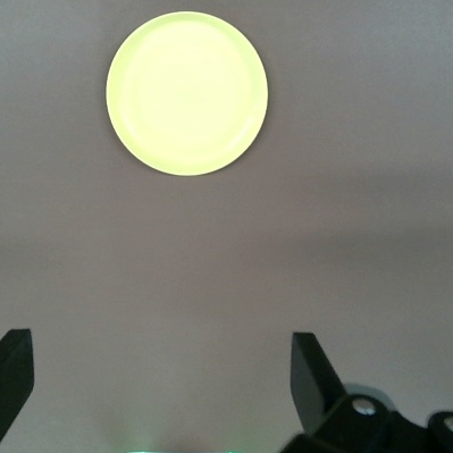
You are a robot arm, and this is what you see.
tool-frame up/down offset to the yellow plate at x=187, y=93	up: 12.3 centimetres
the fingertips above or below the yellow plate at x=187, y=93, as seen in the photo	below
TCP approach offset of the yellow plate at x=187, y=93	37.0 centimetres
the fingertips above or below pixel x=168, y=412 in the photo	above
